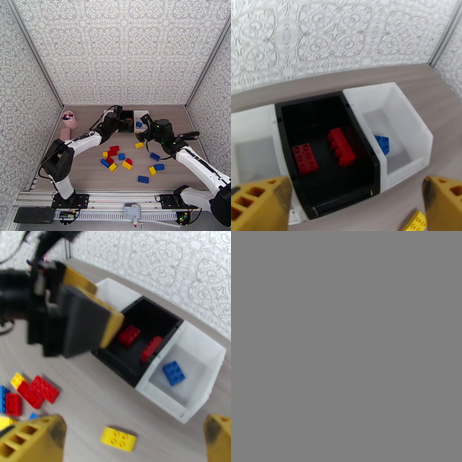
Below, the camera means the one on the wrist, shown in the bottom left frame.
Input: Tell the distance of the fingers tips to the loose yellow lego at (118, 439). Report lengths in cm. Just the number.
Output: 19.7
